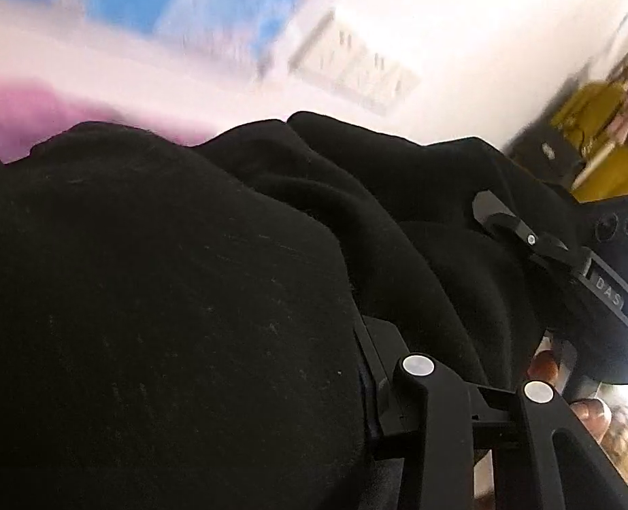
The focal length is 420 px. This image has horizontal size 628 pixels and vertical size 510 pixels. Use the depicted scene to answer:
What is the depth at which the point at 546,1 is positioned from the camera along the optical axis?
0.607 metres

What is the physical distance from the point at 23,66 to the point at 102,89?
8.7 cm

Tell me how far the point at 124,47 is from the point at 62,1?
0.262 ft

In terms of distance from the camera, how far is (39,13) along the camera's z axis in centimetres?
24.2

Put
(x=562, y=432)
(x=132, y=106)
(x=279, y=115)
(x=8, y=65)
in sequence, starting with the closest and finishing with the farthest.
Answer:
1. (x=562, y=432)
2. (x=8, y=65)
3. (x=132, y=106)
4. (x=279, y=115)

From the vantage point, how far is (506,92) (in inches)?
33.02

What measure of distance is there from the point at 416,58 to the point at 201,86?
33.8 cm

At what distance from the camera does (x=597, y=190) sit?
96.1 centimetres

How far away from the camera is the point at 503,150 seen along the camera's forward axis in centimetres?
114.6

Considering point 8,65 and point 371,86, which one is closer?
point 8,65

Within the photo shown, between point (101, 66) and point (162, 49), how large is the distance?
0.063 meters

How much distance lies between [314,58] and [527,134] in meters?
0.935

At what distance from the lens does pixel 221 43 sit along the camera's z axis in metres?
0.375

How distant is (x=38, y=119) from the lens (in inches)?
12.23

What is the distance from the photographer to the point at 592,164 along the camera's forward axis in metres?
0.961

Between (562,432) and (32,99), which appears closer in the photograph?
(562,432)

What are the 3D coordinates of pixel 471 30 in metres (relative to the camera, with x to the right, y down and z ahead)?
(0.268, -0.344, 0.570)

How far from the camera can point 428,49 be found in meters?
0.560

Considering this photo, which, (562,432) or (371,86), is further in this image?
(371,86)

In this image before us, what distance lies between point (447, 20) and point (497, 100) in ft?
1.310

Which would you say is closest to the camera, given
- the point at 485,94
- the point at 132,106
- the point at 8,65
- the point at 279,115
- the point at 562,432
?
the point at 562,432

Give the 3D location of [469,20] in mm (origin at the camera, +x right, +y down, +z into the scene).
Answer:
(257, -347, 545)

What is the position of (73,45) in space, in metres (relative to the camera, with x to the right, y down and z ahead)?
(-0.208, -0.179, 0.288)
